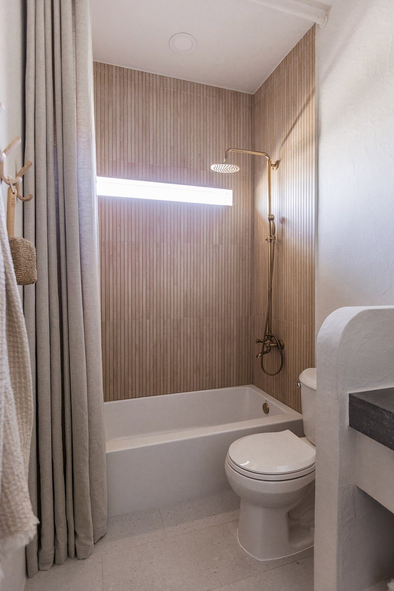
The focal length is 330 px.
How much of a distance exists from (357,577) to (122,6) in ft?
9.34

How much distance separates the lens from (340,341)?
40.3 inches

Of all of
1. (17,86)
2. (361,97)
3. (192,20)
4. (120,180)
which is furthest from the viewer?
(120,180)

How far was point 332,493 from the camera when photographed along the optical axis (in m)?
1.06

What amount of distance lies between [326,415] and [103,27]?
8.07ft

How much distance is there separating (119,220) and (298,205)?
4.06 feet

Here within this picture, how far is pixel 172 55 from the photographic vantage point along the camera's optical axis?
7.50 ft

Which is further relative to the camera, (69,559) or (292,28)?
(292,28)

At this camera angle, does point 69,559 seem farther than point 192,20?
No

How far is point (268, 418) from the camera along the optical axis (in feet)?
6.92

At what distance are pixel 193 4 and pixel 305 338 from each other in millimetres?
2049

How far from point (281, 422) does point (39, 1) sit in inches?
95.4

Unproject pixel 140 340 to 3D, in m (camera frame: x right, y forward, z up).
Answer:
(-0.42, 2.49, -0.34)

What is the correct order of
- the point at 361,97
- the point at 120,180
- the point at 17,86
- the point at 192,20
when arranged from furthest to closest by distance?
1. the point at 120,180
2. the point at 192,20
3. the point at 361,97
4. the point at 17,86

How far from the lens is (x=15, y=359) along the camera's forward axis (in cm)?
66

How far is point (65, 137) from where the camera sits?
4.80 feet

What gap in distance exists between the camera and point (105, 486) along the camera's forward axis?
5.35ft

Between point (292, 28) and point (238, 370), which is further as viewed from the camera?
point (238, 370)

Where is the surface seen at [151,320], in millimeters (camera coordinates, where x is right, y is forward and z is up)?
(-340, 2514, -188)

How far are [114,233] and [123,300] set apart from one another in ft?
1.61

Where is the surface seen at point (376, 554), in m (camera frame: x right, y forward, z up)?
(0.61, 1.13, -0.88)

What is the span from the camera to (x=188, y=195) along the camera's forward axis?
8.42 feet

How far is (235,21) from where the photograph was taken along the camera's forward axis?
6.59ft
